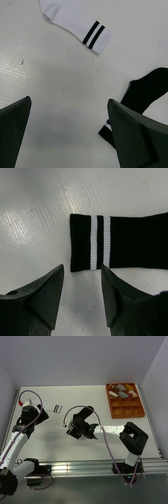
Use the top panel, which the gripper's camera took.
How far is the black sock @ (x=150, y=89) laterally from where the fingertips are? right: 22.3 centimetres
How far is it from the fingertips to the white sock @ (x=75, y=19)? 24.1 centimetres
